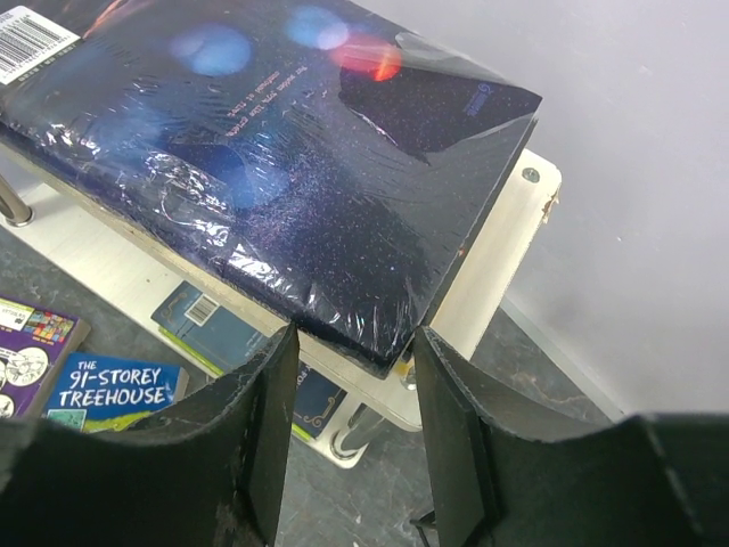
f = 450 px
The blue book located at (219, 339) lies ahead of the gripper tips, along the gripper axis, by 16 centimeters.
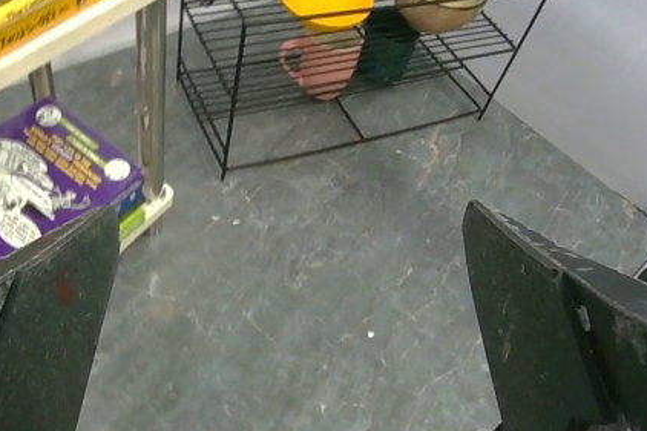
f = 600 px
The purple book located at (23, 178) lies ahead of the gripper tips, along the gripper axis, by 23 centimeters.
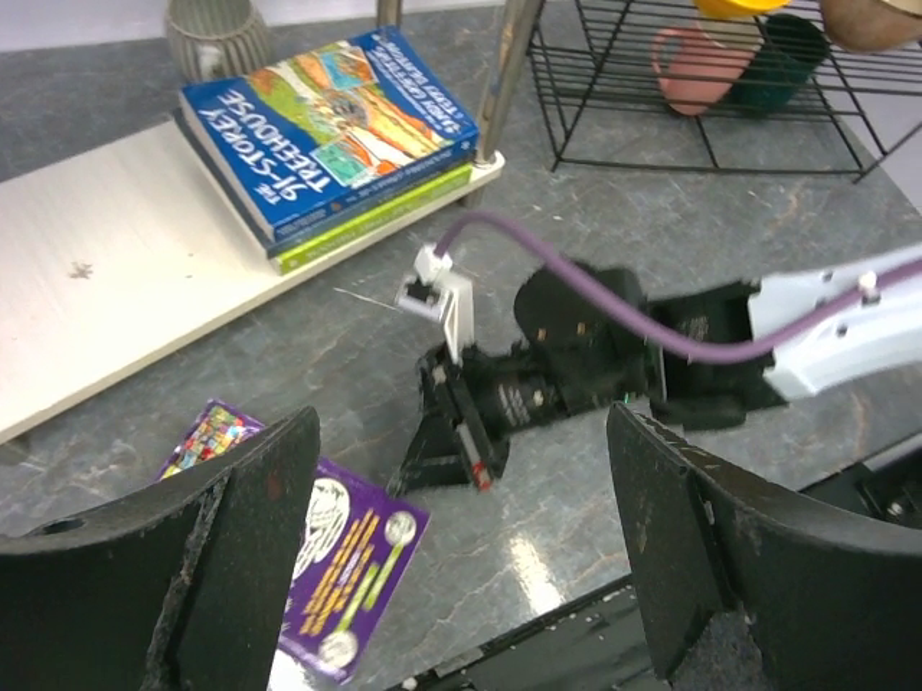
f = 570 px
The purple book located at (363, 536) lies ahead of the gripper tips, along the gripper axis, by 8 centimeters.
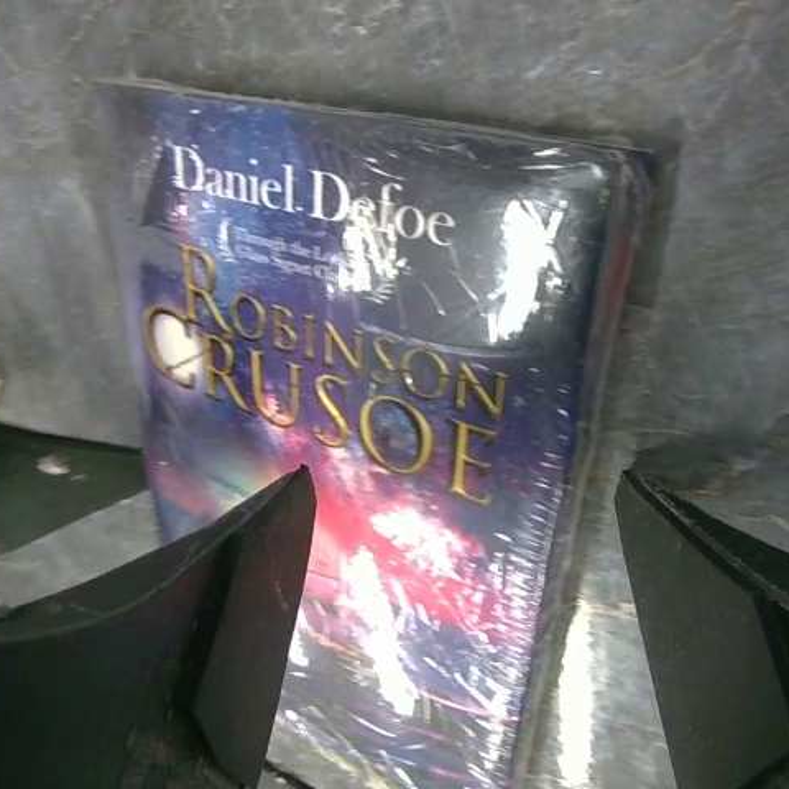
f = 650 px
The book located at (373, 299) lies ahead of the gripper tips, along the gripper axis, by 3 centimeters.
